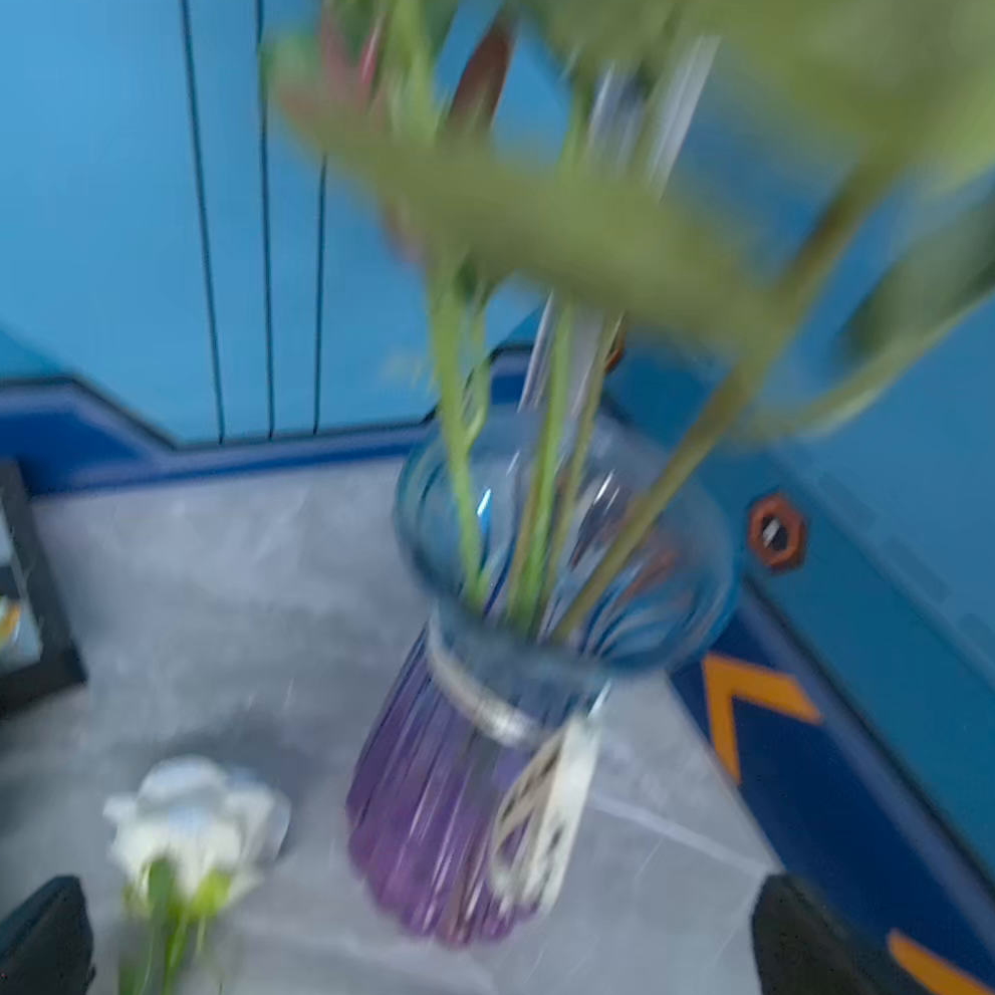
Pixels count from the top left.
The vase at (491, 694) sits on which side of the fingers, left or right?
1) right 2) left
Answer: 1
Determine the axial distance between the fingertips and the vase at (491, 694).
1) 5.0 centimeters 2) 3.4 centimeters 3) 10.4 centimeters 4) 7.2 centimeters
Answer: 3
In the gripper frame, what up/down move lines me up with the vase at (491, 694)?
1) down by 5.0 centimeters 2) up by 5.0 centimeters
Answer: 1
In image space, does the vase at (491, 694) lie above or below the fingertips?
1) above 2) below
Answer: 1
